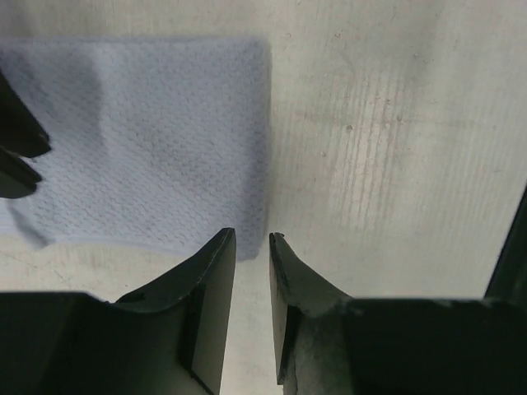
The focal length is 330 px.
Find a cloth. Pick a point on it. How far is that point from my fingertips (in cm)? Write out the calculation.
Where the fingertips would meet: at (250, 238), depth ~ 14.9 cm
Cloth: at (156, 123), depth ~ 19.2 cm
Forward = object depth - fingertip depth = 19.2 - 14.9 = 4.3 cm
Right of the fingertips ~ -5.8 cm
Down from the fingertips ~ -6.4 cm
Total distance = sqrt(forward**2 + right**2 + down**2) = sqrt(4.3**2 + (-5.8)**2 + (-6.4)**2) = 9.6 cm
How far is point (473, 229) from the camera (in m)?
0.195
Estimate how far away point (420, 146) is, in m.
0.183
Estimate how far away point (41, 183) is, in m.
0.208
